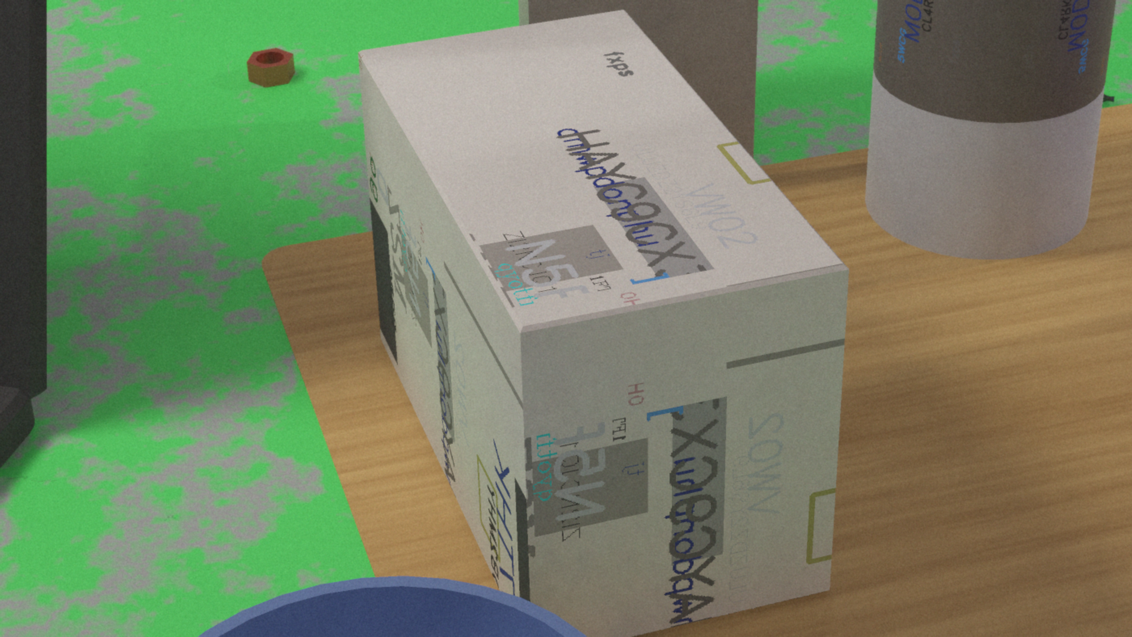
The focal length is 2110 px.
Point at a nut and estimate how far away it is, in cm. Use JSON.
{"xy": [271, 67], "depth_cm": 64.5}
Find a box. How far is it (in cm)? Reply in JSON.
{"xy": [605, 324], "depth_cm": 38.6}
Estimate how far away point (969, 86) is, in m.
0.53
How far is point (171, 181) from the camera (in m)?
0.60
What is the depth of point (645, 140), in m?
0.44
